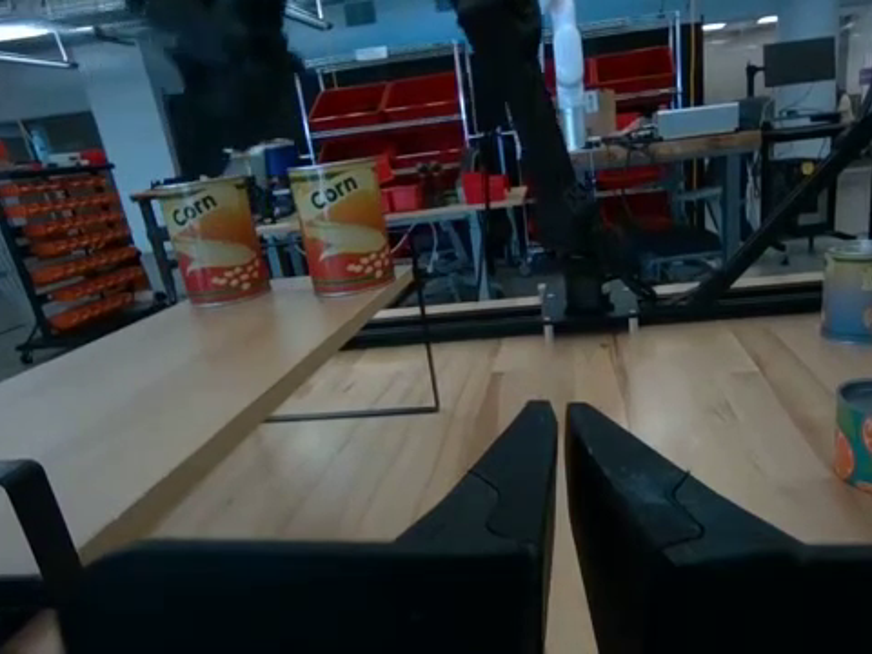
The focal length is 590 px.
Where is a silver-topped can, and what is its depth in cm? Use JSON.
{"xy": [862, 260], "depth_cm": 60.3}
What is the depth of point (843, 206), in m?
4.658
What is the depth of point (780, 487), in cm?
40.8
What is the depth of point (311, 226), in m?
0.447
